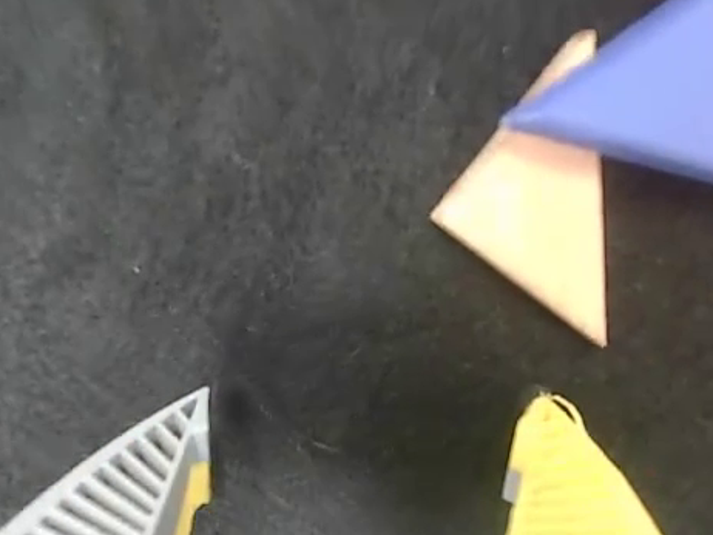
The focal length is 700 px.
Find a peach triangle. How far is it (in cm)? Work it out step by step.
Position in the image: (540, 221)
Endpoints: (514, 283), (599, 171)
Span in the image = sqrt((599 - 514)^2 + (283 - 171)^2) = 141 px
Real span ≈ 2.2 cm
Depth = focal length * real span / span in the image = 700 * 2.2 / 141 = 10.9 cm
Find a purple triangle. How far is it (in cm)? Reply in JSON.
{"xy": [672, 82], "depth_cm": 10.2}
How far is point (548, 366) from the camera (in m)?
0.127
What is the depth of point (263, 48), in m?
0.113
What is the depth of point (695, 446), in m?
0.131
